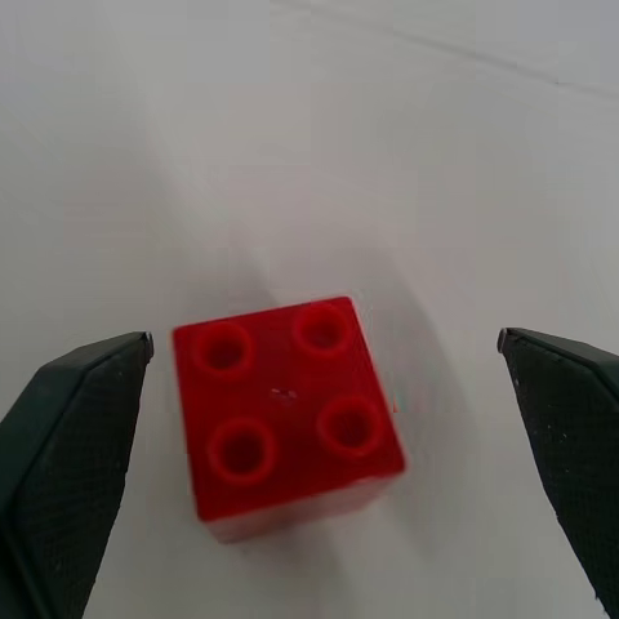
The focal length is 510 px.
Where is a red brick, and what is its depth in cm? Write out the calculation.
Pixel: (285, 419)
Edge pixels: (185, 438), (385, 398)
Size in the image = sqrt((385 - 185)^2 + (438 - 398)^2) = 204 px
Real size ≈ 3.5 cm
Distance = focal length * real size / size in the image = 510 * 3.5 / 204 = 8.8 cm
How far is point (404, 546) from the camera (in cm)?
10.6
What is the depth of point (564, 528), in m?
0.079
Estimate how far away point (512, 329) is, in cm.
9.7
